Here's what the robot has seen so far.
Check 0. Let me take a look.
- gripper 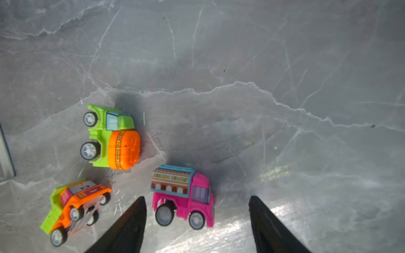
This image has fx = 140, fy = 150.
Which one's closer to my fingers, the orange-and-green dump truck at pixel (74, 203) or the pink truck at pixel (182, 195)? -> the pink truck
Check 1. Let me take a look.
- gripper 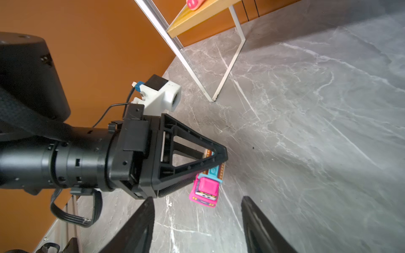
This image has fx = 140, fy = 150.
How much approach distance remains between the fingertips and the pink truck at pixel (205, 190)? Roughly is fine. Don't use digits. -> thirty-seven millimetres
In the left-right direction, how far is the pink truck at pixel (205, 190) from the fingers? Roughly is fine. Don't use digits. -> right nine millimetres
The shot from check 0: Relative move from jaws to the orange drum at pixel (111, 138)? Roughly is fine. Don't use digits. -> left sixty-five millimetres, up twenty-seven millimetres and forward thirty-three millimetres
